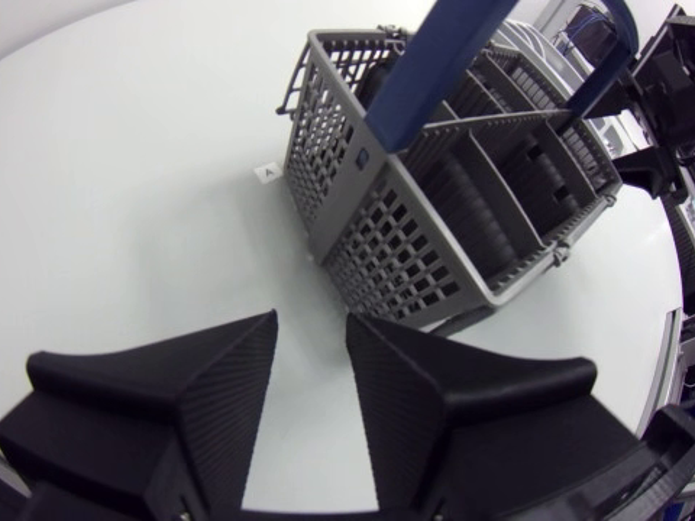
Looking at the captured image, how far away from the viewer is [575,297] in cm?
29.2

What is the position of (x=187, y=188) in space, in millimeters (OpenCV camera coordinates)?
(-111, -49, 206)

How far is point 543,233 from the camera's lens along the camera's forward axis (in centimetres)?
21.2

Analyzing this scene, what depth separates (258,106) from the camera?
0.828 ft

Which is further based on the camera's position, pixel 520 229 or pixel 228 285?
pixel 228 285

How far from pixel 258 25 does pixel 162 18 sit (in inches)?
4.89

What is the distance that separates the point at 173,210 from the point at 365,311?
5.60 inches

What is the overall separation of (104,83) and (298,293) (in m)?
0.271

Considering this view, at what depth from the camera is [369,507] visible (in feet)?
0.548

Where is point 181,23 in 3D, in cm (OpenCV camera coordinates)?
(-18.6, -27.4, 27.1)

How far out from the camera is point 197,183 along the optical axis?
0.689ft

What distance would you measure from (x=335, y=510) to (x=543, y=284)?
10.35 inches

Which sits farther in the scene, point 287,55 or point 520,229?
point 287,55

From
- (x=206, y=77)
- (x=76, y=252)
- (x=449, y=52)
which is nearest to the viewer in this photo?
(x=449, y=52)

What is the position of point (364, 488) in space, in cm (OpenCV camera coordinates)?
(1.5, 14.4, 17.1)

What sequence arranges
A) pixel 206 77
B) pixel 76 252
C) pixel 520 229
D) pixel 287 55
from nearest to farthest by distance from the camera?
1. pixel 520 229
2. pixel 76 252
3. pixel 206 77
4. pixel 287 55

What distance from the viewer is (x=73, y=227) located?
16.7 cm

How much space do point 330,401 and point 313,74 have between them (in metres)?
0.181

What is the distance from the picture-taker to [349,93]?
0.391 ft

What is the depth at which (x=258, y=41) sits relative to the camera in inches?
11.38

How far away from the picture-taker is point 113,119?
0.671 feet

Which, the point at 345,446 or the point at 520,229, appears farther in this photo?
the point at 345,446
